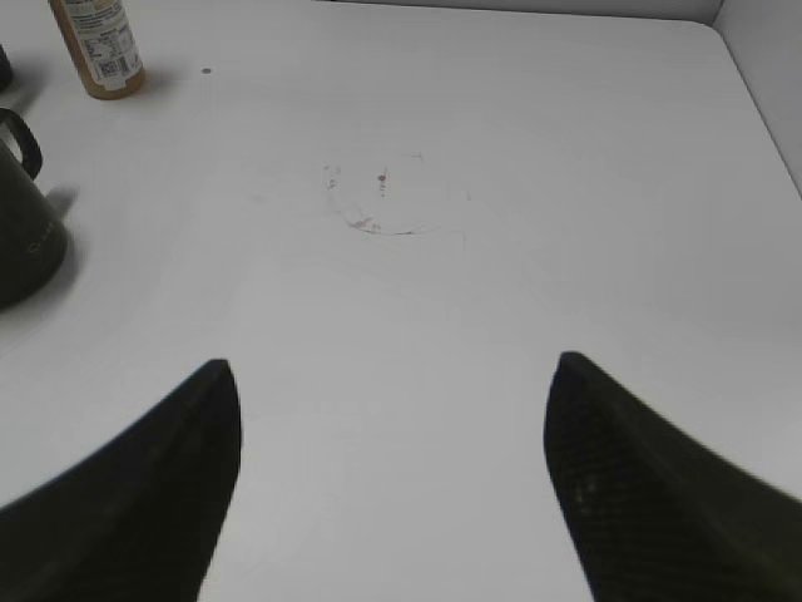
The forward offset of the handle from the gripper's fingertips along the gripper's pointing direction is 332 mm.
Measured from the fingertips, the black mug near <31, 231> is 337 mm away.
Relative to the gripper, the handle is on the left.
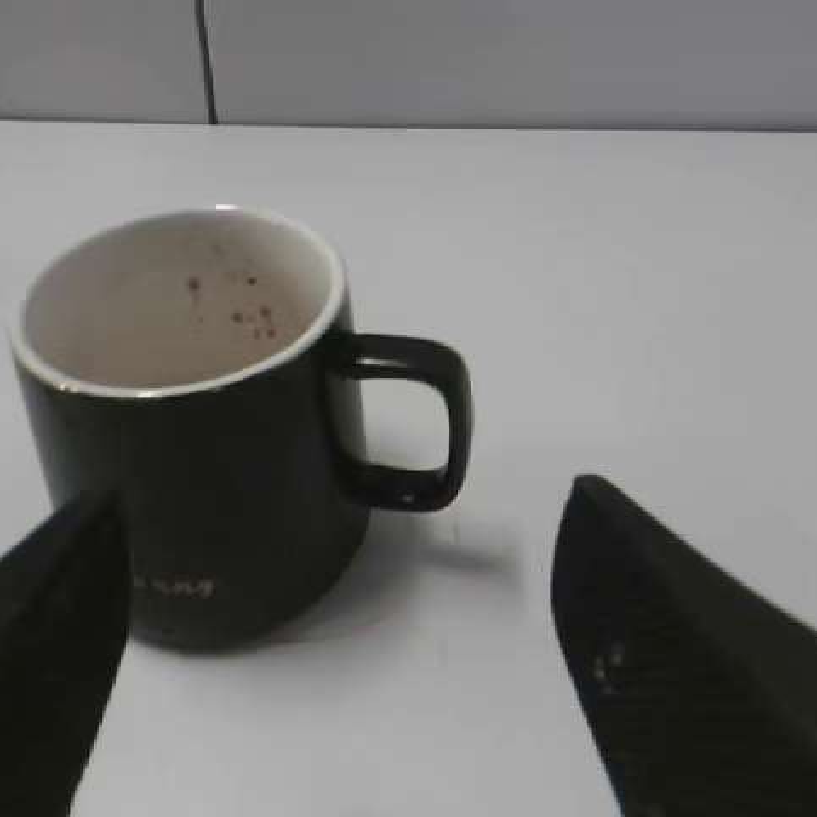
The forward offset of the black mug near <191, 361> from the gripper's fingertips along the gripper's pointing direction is 143 mm.
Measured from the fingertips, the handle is 89 mm away.
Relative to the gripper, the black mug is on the left.
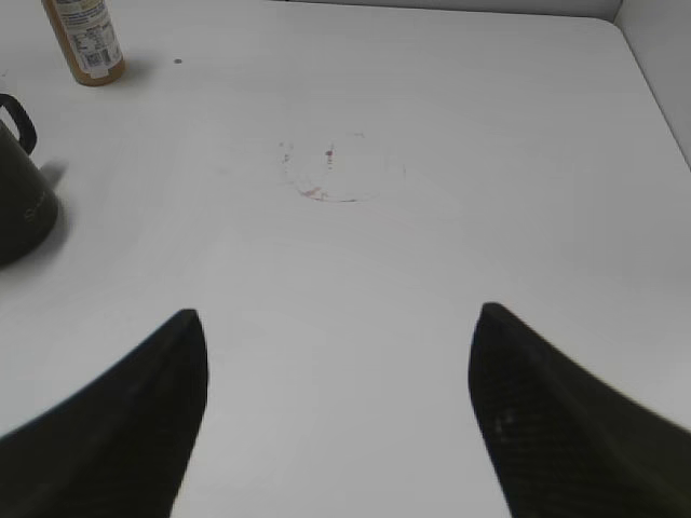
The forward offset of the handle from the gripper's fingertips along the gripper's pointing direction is 332 mm.
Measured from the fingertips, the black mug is 337 mm away.
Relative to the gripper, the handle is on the left.
